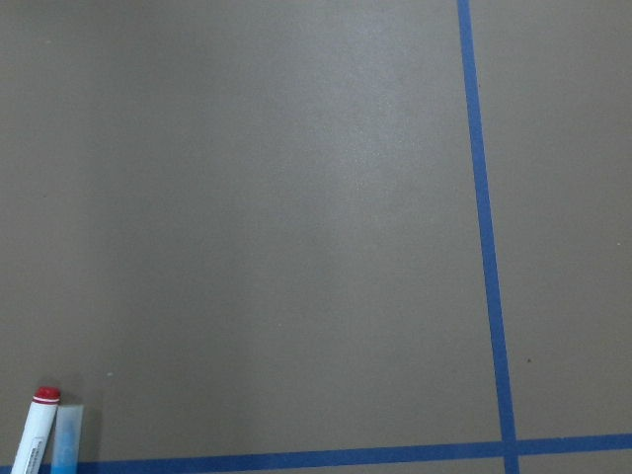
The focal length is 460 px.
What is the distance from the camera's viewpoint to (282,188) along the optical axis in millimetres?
341

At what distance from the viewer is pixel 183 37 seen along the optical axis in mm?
363

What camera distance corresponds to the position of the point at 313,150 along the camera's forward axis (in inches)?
13.70

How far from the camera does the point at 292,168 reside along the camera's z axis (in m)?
0.344

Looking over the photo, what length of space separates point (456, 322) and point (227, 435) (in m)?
0.176

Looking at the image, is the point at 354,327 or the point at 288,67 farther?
the point at 288,67

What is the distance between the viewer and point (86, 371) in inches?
12.11

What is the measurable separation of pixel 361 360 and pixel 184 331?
0.125m

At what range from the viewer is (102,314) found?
316 mm

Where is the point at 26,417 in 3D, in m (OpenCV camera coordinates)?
(-0.192, 0.120, 0.299)

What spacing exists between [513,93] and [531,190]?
81 mm

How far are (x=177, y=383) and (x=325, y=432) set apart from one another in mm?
105

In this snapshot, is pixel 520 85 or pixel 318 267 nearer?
pixel 318 267

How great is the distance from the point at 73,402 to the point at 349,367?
18.6 cm

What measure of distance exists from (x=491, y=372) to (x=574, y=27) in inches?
11.52

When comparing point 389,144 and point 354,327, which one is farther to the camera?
point 389,144

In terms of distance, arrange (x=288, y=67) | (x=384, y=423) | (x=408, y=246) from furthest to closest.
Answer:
(x=288, y=67) > (x=408, y=246) > (x=384, y=423)

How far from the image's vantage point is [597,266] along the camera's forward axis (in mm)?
338

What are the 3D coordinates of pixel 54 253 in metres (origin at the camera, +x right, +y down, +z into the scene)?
(-0.186, 0.013, 0.324)

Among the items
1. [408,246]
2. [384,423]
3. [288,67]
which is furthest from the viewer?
[288,67]

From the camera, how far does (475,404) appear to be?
0.314 m

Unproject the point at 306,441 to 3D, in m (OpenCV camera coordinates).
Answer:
(-0.006, 0.138, 0.304)

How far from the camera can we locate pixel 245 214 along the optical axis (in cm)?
33.5
